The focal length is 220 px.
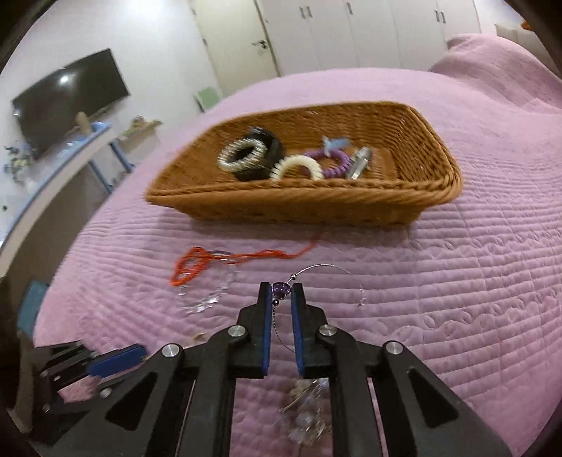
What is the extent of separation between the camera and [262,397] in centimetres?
10.4

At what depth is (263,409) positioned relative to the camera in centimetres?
9.8

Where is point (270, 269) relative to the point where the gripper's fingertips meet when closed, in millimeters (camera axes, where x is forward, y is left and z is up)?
(39, 9, 9)

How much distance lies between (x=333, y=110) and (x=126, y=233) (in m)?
0.34

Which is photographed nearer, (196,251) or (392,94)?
(196,251)

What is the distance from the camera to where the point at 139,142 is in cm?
142.2

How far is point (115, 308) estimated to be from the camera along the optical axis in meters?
0.18

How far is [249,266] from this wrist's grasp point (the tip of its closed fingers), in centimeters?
5.4

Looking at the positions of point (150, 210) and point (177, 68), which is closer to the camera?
point (150, 210)

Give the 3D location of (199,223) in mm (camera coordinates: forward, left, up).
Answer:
(234, 92, 12)

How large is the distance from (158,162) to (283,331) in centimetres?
51.8

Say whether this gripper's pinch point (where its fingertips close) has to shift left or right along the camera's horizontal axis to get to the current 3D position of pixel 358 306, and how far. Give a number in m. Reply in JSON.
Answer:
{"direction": "right", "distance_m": 0.050}

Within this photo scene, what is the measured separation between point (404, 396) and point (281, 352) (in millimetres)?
93

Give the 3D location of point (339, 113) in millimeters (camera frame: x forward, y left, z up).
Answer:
(235, -74, 152)

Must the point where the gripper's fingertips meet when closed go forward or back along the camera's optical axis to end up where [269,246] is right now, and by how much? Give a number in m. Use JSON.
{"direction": "forward", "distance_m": 0.055}

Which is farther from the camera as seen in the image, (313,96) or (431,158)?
(313,96)

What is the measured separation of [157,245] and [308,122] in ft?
0.80

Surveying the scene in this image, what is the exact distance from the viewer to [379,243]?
0.520 ft

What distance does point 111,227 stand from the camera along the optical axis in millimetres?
306

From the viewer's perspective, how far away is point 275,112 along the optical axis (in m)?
0.26

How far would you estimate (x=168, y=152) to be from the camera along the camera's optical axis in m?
0.50

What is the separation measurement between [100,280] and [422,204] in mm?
358

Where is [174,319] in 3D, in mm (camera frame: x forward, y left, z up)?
(155, 89, -71)

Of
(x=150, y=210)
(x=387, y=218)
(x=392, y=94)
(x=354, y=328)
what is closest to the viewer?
(x=354, y=328)

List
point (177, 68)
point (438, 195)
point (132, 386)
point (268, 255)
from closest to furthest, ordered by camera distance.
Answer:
point (132, 386) → point (438, 195) → point (268, 255) → point (177, 68)

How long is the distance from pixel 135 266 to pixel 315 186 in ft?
0.73

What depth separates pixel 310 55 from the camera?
4.767ft
